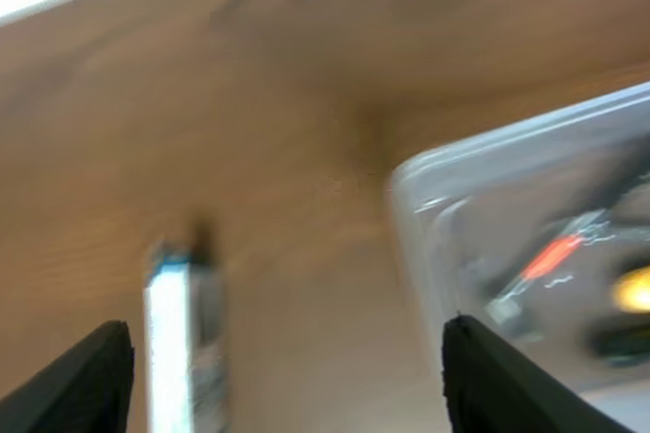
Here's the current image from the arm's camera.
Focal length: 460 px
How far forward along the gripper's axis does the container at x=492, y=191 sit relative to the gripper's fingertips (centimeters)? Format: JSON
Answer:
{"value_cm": 25.0}
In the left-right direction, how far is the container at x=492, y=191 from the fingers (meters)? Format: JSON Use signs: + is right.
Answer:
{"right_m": 0.147}
